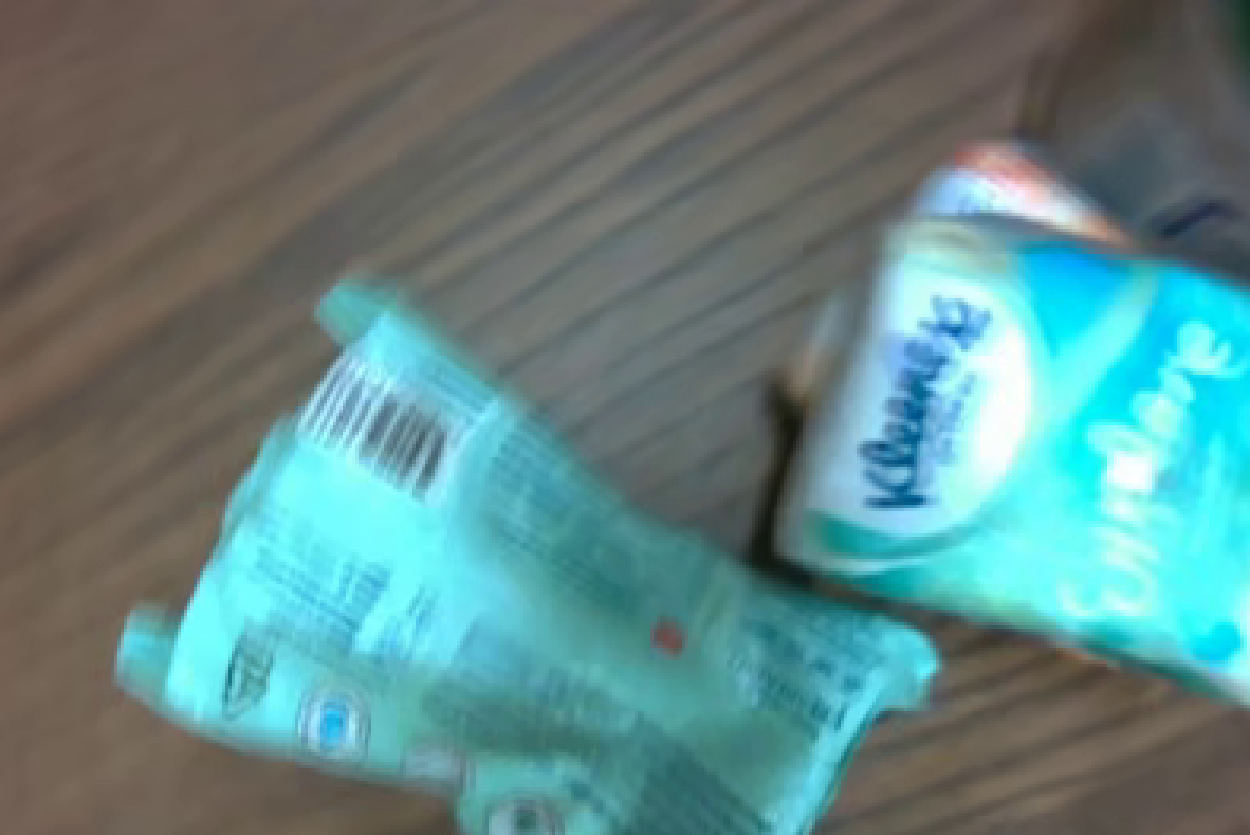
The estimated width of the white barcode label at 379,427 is 1.4 centimetres.
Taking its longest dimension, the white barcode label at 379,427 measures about 2.5 centimetres.
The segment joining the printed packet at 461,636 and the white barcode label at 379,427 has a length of 3.8 centimetres.
